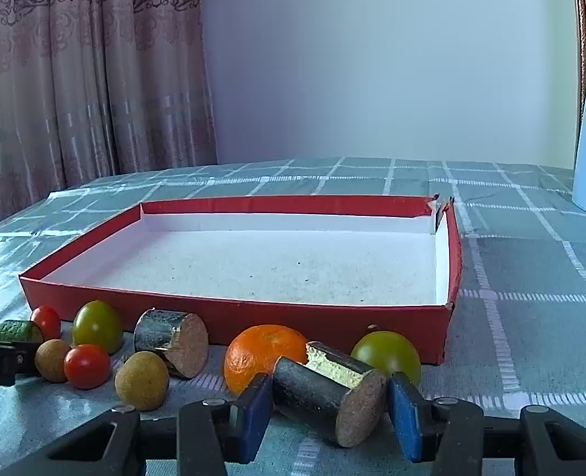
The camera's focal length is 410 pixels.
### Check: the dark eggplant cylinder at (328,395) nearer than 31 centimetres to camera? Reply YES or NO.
YES

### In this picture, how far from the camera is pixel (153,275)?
approx. 33.3 centimetres

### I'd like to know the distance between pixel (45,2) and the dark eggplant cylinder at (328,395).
approx. 123.6 centimetres

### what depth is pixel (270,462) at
approx. 14.2 centimetres

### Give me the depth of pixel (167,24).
approx. 127.3 centimetres

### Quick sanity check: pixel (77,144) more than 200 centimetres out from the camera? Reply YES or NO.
NO

